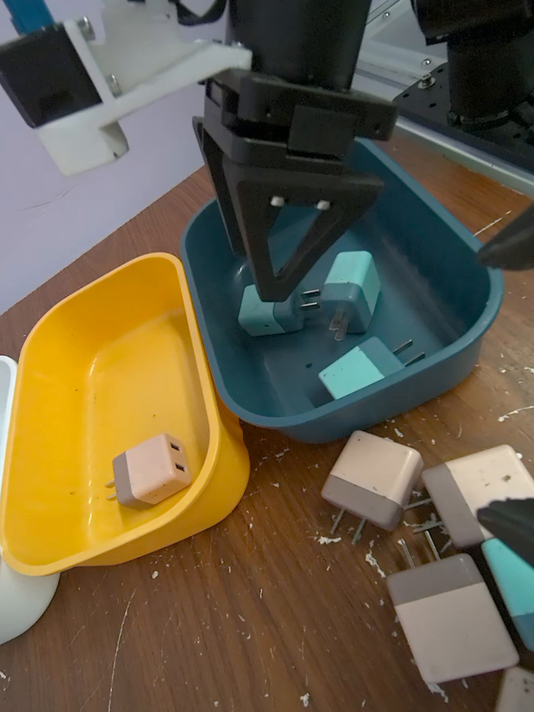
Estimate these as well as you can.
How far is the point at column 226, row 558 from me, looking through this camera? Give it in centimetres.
That's 24.4 centimeters.

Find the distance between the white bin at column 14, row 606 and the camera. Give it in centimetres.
It's about 24.6 centimeters away.

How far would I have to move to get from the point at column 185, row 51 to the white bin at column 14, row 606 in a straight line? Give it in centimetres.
Approximately 32.9 centimeters.

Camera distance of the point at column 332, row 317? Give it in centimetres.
Close to 27.7 centimeters.

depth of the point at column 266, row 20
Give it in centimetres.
16.6 centimeters or so.

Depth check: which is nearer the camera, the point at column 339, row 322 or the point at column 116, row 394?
Closer: the point at column 339, row 322

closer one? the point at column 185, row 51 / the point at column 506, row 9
It looks like the point at column 185, row 51 is nearer.

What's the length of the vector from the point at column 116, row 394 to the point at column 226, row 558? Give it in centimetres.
~19.0 centimeters

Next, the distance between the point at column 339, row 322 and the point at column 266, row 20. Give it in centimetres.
~16.3 centimeters

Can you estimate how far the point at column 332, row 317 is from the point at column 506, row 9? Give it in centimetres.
The distance is about 22.2 centimeters.

